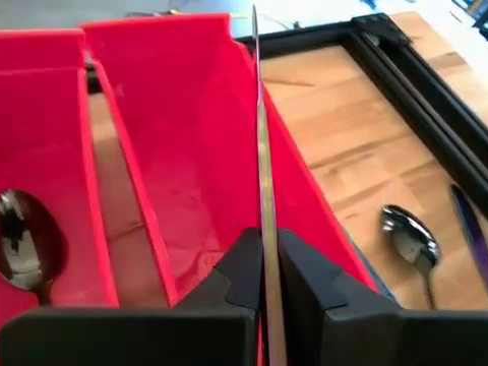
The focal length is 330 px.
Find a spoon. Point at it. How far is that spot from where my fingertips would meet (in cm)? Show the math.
Where the fingertips would meet: at (257, 243), depth ≈ 11.0 cm
Spoon: at (25, 240), depth ≈ 20.4 cm
Ahead = object depth - fingertip depth = 20.4 - 11.0 = 9.4 cm
Right of the fingertips ≈ -13.6 cm
Down from the fingertips ≈ 1.5 cm
Straight-line distance = √(ahead² + right² + down²) = √(9.4² + (-13.6)² + 1.5²) = 16.6 cm
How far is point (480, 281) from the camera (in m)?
0.298
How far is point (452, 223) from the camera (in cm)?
32.3
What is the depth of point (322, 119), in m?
0.357
